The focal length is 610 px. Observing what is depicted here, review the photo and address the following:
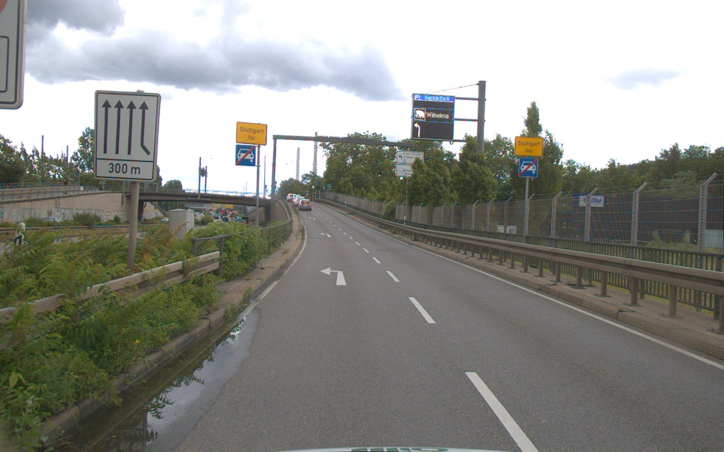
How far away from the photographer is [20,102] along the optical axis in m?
4.80

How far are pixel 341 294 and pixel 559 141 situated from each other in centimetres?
1274

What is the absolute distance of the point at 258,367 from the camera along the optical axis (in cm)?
649

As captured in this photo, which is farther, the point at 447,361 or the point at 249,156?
the point at 249,156

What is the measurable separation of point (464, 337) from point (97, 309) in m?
4.72

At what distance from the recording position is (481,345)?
7.81 metres

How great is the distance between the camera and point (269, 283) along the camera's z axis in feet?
47.5

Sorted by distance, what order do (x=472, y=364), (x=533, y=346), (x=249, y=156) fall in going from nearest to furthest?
(x=472, y=364) → (x=533, y=346) → (x=249, y=156)

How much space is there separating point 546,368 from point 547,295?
22.6 feet

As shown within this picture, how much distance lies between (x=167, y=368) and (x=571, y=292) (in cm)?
893

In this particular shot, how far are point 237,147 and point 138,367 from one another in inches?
509

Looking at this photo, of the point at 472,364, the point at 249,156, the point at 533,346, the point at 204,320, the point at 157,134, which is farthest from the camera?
the point at 249,156

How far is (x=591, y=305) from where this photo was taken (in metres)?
11.5

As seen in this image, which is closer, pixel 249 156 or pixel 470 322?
pixel 470 322

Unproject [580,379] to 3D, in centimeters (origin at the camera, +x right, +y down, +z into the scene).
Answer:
(216, 152, 619)

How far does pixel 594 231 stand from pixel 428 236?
74.8 ft

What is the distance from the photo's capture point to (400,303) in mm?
11534

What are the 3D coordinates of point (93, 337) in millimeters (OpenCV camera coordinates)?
(-2444, 979, 5430)

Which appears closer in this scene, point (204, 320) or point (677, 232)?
point (204, 320)

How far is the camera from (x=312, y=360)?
6.86 m

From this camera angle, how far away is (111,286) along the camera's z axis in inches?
249

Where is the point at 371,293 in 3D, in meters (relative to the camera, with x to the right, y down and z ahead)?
(0.07, 1.45, 12.90)

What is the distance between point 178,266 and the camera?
8.80m
